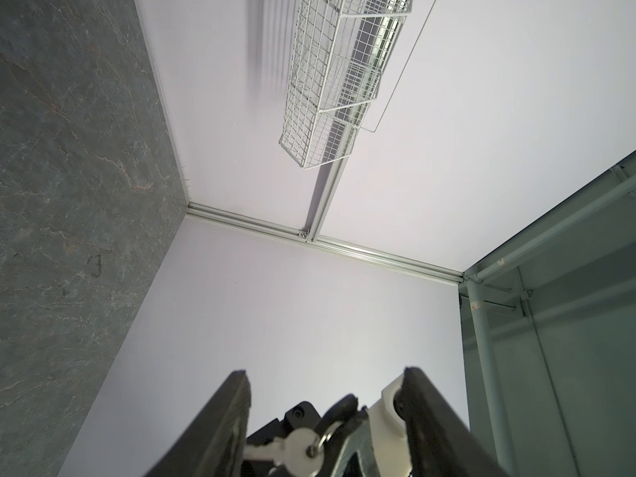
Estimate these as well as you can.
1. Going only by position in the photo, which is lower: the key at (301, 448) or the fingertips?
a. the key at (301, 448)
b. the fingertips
a. the key at (301, 448)
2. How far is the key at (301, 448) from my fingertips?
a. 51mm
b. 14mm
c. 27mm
c. 27mm
